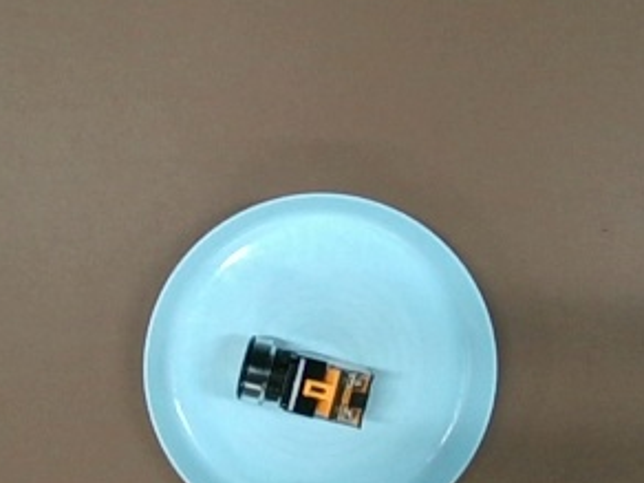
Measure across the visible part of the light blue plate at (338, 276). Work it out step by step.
Physical span ≈ 18.6 cm
Edges: (144, 369), (495, 369)
Span in the image = 495 - 144 = 351 px
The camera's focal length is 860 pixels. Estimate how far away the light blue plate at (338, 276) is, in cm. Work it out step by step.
Depth = focal length * physical span / span in the image = 860 * 18.6 / 351 = 45.6 cm
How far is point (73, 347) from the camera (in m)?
0.47
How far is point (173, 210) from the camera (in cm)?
46.5
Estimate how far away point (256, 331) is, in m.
0.46
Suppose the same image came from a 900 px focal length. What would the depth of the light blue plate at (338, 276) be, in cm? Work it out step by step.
Depth = focal length * physical span / span in the image = 900 * 18.6 / 351 = 47.7 cm
